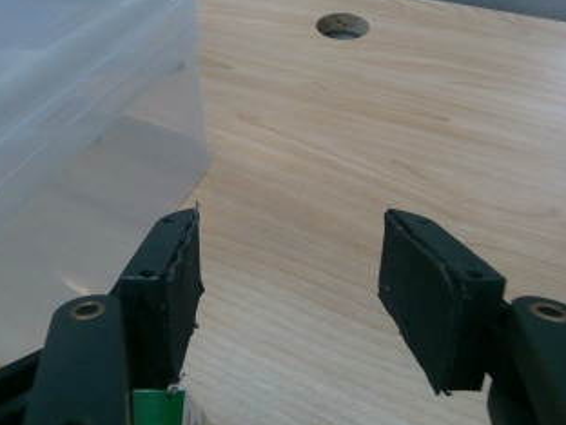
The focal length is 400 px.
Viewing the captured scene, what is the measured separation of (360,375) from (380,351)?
15mm

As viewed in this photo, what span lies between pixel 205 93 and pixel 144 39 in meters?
0.155

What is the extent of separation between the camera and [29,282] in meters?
0.159

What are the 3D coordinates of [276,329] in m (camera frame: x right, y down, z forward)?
(-0.003, 0.058, 0.195)

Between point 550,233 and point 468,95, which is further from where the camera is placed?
point 468,95

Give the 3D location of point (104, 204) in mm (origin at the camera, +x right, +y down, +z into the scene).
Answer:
(-84, -4, 181)

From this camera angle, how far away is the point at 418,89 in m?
0.316

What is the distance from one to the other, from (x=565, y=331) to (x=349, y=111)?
25.3 cm

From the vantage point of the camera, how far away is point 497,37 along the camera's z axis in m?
0.364

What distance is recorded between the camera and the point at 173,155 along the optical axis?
0.218 metres

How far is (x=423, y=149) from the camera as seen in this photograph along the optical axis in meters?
0.275

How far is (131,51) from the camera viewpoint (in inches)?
6.03

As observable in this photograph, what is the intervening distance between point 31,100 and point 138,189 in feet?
0.261

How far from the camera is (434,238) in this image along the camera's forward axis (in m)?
0.087

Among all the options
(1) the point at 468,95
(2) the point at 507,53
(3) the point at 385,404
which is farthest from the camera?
(2) the point at 507,53

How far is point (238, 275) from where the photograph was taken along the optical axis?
213 millimetres

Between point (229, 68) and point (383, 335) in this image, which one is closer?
point (383, 335)

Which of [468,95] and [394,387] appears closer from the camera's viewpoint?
[394,387]

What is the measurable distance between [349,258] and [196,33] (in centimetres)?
14.1

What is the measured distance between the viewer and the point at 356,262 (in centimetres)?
22.0

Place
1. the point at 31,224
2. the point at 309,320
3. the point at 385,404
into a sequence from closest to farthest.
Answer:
the point at 31,224
the point at 385,404
the point at 309,320

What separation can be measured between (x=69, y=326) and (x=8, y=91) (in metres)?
0.097

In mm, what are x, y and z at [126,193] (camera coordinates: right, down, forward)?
(-79, -10, 192)
